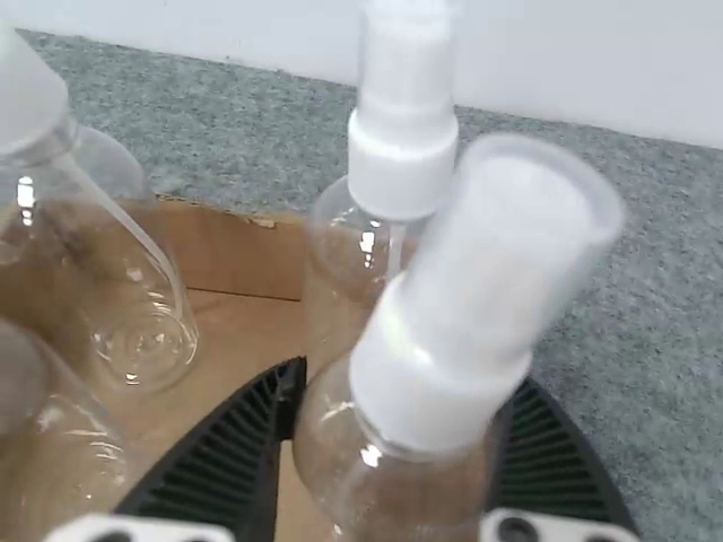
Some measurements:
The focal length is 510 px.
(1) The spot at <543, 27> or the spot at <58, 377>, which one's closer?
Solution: the spot at <58, 377>
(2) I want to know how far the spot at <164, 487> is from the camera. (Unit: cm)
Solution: 8.5 centimeters
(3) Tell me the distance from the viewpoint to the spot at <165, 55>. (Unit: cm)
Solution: 32.5 centimeters
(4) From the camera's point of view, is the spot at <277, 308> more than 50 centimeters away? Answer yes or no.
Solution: no
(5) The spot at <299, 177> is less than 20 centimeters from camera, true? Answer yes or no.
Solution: no
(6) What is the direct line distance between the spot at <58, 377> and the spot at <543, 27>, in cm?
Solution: 29.0 centimeters
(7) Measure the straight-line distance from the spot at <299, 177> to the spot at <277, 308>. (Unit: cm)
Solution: 8.1 centimeters
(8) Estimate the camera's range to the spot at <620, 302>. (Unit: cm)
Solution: 23.2 centimeters
